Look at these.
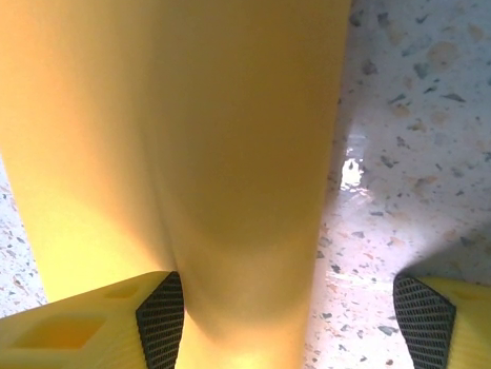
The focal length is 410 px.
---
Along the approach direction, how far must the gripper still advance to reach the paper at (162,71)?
About 10 millimeters.
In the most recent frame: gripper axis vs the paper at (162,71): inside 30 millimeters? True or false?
False.
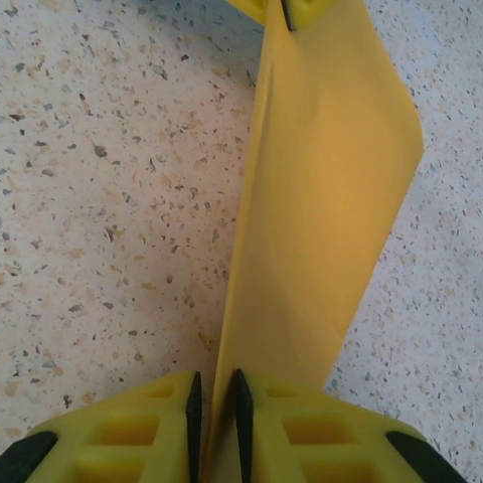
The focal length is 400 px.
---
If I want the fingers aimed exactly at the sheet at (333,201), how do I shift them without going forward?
Right: 40 millimeters, then up: 25 millimeters.
